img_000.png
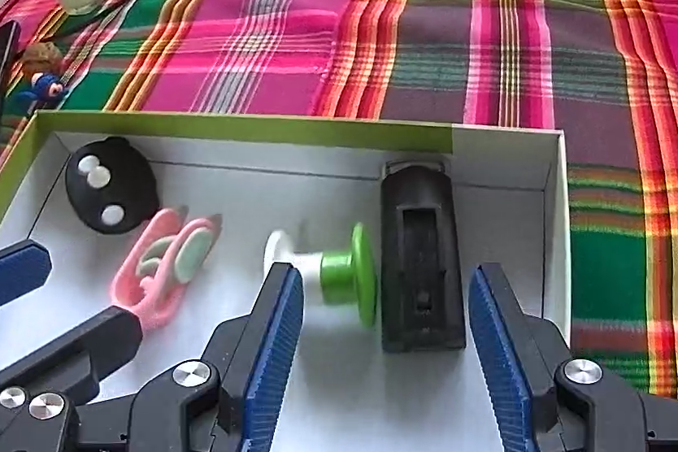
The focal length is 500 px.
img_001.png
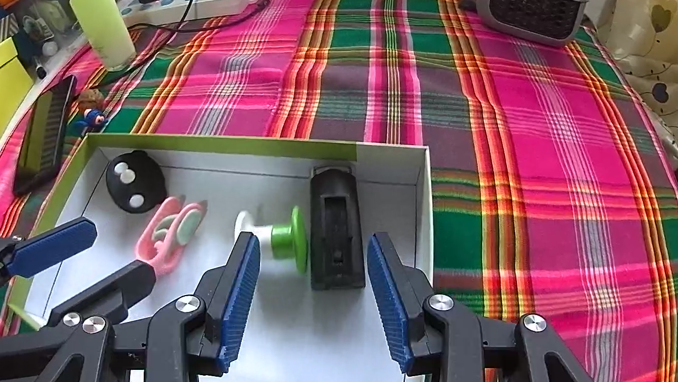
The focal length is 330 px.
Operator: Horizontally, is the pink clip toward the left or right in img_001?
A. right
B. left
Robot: B. left
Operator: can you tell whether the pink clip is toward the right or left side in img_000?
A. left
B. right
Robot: A. left
